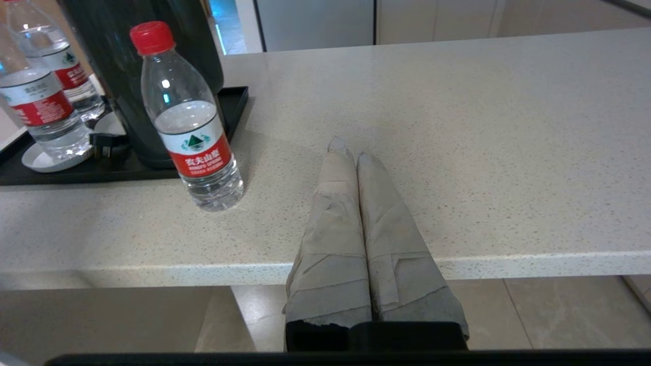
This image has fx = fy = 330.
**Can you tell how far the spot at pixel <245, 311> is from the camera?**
about 115.6 centimeters

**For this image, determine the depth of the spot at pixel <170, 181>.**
about 43.9 centimeters

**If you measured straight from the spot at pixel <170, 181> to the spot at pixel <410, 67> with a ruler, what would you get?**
about 47.8 centimeters

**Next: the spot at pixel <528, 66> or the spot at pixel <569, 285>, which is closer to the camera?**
the spot at pixel <528, 66>

